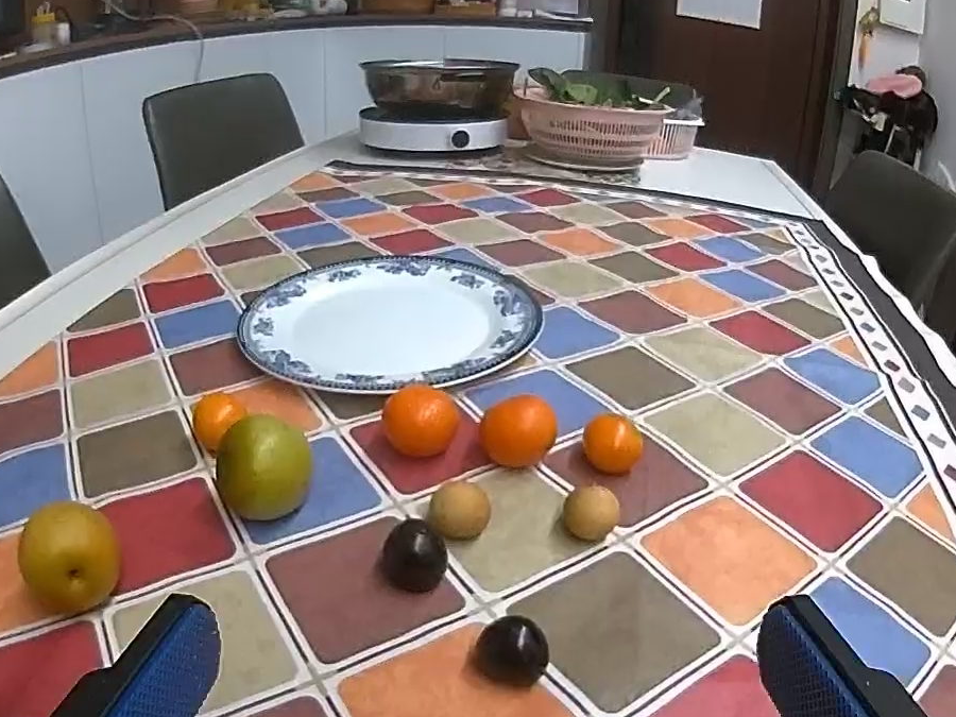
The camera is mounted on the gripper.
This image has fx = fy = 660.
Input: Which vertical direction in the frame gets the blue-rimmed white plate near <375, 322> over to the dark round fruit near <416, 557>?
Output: Down.
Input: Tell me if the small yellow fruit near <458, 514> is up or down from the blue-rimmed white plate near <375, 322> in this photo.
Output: Down.
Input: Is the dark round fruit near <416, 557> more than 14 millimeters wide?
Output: Yes.
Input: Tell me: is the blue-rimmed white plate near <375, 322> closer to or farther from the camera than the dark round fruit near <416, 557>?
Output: Farther.
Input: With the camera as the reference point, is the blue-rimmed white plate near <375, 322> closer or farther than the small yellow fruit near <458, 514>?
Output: Farther.
